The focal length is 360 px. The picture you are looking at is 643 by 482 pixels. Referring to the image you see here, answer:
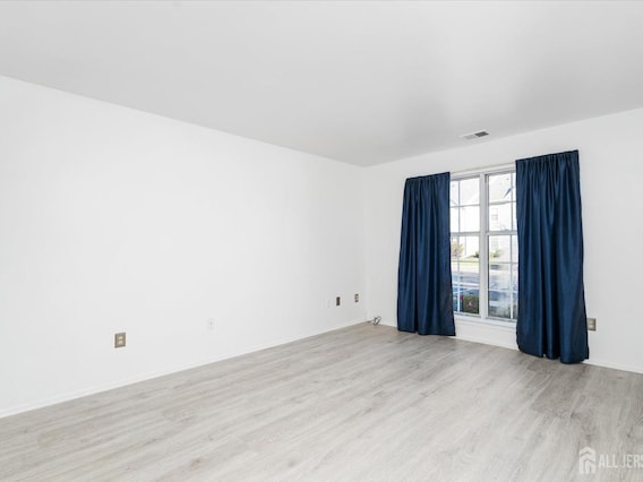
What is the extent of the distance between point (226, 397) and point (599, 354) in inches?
140

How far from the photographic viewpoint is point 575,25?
1.98m

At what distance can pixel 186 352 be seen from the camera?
3.64 m

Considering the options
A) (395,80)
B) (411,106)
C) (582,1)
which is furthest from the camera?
(411,106)

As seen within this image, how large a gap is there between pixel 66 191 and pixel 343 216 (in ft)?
11.2

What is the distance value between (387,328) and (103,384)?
349cm

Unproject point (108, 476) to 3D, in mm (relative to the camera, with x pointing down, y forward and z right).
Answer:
(1255, 1960, -1131)

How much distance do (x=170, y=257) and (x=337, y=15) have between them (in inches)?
104

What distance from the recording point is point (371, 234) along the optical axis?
222 inches

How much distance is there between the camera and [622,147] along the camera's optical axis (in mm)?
3324

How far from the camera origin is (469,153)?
449 centimetres

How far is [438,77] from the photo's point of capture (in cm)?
265

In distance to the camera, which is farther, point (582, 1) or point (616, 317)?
point (616, 317)

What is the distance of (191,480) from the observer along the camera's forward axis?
6.26 ft

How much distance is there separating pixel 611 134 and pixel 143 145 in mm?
4479

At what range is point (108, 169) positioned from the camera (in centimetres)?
320

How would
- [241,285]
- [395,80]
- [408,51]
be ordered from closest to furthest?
[408,51], [395,80], [241,285]

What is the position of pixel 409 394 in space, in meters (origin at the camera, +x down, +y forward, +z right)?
(1.25, 2.90, 0.72)

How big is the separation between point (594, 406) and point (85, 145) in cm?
451

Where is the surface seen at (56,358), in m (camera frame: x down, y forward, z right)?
(0.92, 2.90, -2.07)

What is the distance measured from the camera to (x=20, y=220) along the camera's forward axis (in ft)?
9.16

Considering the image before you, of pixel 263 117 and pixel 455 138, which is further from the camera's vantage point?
pixel 455 138

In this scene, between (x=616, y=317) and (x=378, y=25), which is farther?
(x=616, y=317)
